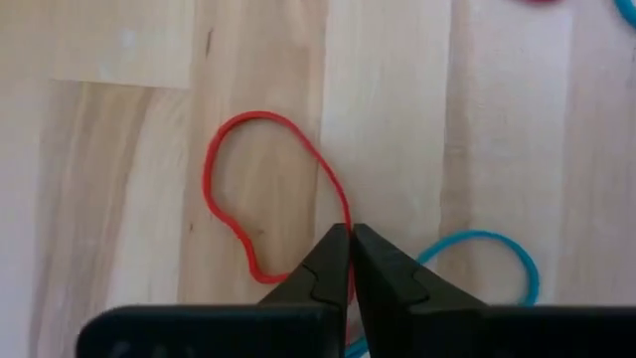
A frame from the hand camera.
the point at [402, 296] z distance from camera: 6.1 centimetres.
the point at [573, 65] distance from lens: 9.6 centimetres.
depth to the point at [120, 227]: 9.1 centimetres.
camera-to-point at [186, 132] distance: 9.1 centimetres.
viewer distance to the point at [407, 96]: 9.4 centimetres.
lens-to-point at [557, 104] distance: 9.7 centimetres.
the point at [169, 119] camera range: 9.1 centimetres.
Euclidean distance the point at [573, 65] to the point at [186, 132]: 11.7 centimetres.
